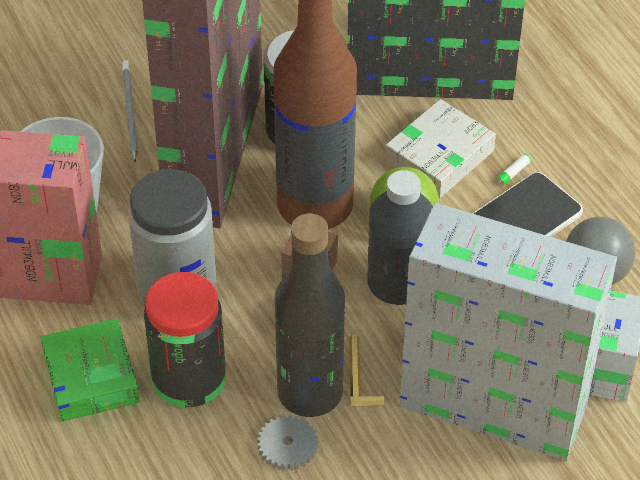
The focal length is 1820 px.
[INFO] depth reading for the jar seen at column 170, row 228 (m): 1.60
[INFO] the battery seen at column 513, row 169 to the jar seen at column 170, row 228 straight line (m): 0.39
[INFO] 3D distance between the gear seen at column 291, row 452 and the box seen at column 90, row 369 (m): 0.20
